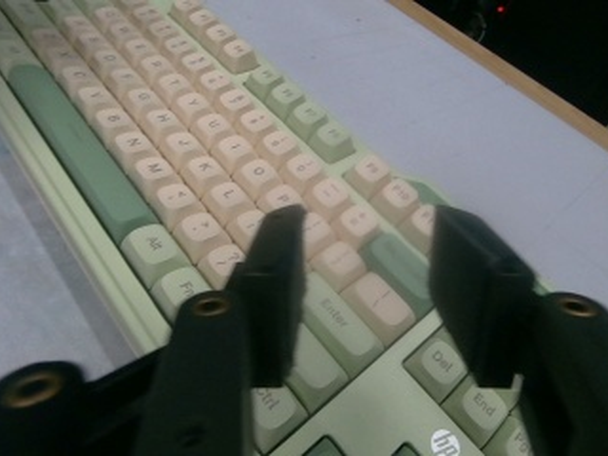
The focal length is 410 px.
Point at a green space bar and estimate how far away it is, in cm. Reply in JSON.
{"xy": [111, 194], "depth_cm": 16.4}
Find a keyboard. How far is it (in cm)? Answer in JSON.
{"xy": [170, 137], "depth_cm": 19.0}
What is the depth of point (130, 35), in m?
0.235
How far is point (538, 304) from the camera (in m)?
0.071
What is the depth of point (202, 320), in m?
0.067
